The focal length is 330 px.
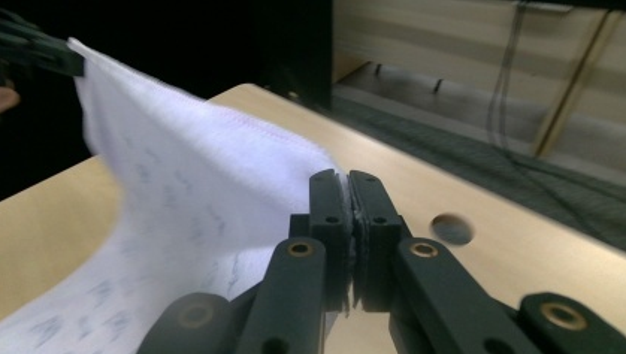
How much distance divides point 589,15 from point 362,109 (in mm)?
987

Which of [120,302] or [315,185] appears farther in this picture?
[120,302]

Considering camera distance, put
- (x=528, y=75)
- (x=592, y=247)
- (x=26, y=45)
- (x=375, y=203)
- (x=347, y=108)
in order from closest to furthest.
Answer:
1. (x=375, y=203)
2. (x=26, y=45)
3. (x=592, y=247)
4. (x=528, y=75)
5. (x=347, y=108)

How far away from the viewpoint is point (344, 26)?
162.7 centimetres

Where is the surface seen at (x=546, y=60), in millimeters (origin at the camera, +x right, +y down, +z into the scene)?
(845, -423, 1169)

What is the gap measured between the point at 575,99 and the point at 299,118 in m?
1.15

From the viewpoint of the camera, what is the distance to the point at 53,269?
0.41 meters

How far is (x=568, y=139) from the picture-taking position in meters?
1.44

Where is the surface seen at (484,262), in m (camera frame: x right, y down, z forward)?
(0.190, 0.094, 0.356)

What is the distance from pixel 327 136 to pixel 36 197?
0.48 m

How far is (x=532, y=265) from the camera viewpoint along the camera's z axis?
34.7 cm

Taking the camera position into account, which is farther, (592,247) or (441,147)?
(441,147)

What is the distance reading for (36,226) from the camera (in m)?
0.47

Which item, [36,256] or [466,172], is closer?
[36,256]

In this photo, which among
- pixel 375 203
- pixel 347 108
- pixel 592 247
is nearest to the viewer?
pixel 375 203

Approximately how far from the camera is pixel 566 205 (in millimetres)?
1197

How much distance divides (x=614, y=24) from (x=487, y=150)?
58.8 cm

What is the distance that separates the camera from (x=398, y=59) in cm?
154.2

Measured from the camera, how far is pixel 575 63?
3.661ft

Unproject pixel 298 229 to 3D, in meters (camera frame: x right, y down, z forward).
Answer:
(-0.004, 0.014, 0.085)

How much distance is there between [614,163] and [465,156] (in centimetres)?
56.5

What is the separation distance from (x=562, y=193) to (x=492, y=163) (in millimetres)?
270

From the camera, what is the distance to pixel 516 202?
1.23 m
